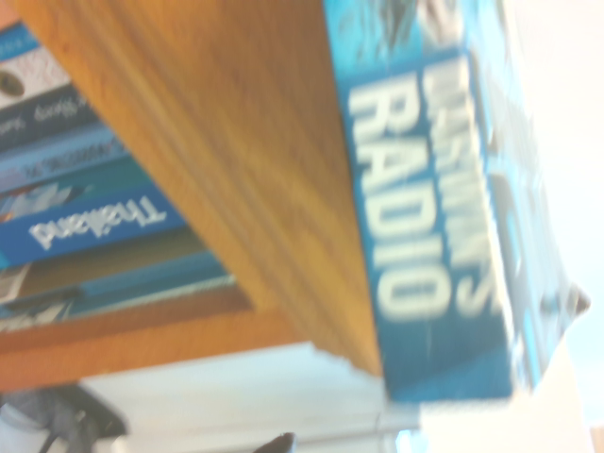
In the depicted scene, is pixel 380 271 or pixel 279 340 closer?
pixel 380 271

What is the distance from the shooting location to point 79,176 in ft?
1.098

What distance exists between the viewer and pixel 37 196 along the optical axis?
0.342 meters

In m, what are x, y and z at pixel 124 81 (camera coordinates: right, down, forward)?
(-0.060, -0.047, 0.193)

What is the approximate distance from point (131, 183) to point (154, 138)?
0.360 ft

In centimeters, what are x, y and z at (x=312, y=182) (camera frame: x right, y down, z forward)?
(0.3, -1.4, 20.5)

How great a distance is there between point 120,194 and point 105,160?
0.026 metres

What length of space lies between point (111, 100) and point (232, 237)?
0.075 metres

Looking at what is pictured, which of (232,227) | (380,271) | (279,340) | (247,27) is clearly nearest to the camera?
(380,271)

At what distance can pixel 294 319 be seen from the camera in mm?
286

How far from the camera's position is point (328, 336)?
28.5 cm

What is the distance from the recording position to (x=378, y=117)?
12.4 centimetres

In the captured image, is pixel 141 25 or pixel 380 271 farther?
pixel 141 25

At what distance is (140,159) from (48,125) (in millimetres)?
123

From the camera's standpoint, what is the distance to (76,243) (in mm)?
349

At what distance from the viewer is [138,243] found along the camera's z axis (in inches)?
13.38

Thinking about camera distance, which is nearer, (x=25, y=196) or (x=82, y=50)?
(x=82, y=50)

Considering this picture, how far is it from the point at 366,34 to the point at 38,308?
0.319 m

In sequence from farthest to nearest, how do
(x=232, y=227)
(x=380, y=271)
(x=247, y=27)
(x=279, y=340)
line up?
(x=279, y=340) → (x=232, y=227) → (x=247, y=27) → (x=380, y=271)

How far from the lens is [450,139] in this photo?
0.118 meters

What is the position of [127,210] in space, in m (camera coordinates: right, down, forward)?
(-0.100, -0.006, 0.326)

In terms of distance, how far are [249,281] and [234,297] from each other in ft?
0.169

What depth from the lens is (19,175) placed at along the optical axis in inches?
13.60
